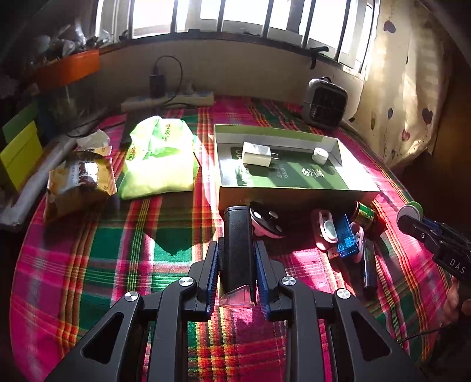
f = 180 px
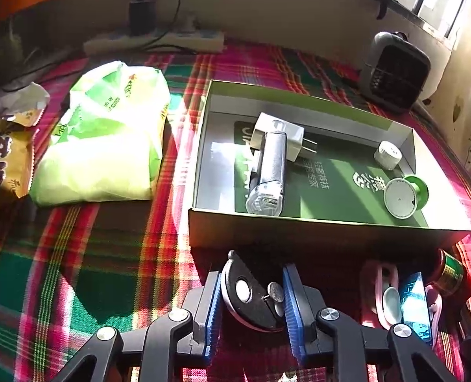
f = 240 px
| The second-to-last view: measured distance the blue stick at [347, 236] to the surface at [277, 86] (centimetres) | 55 |
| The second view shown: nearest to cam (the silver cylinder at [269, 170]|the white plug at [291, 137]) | silver cylinder |
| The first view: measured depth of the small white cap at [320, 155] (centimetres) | 28 |
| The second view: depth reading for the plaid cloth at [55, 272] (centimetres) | 11 |
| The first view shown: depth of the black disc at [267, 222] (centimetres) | 17 |
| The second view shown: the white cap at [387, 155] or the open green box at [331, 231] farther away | white cap |
